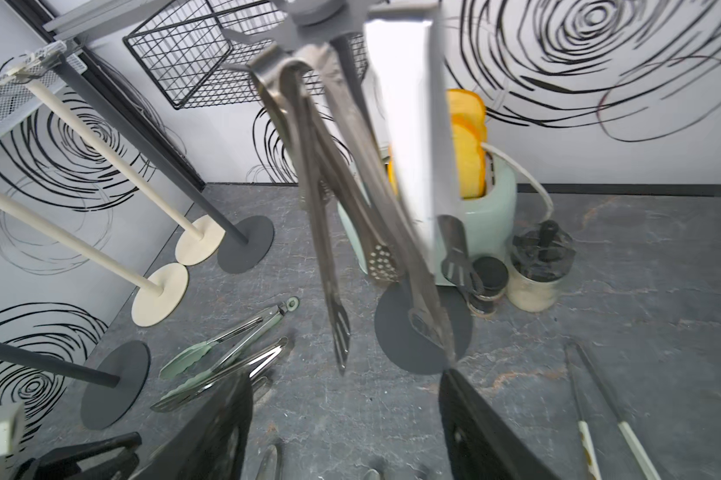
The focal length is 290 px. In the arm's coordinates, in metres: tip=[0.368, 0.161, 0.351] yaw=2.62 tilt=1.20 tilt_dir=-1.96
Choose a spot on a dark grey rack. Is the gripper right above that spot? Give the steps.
Dark grey rack: pixel (320, 5)
Going straight down, the gripper lands at: (439, 460)
Offset right in the image: about 0.010 m (measured parallel to the ground, though from here the point appears left of the landing spot)
Offset up in the image: about 0.121 m
Image right, in the arm's axes = (cos(yaw), sin(yaw)) = (cos(2.62), sin(2.62)) = (-0.867, 0.498)
Image up, in the arm's axes = (-sin(yaw), cos(yaw)) = (-0.498, -0.867)
Move = offset right * image right + offset up * image up = 0.010 * (-0.867, 0.498) + 0.121 * (-0.498, -0.867) = (-0.069, -0.100) m
Goal = tip + move = (0.368, 0.161) + (-0.069, -0.100) = (0.299, 0.061) m
Length of the move = sqrt((-0.069)^2 + (-0.100)^2) = 0.121 m
Lined up (within 0.02 m)? 0.121 >= 0.02, so no
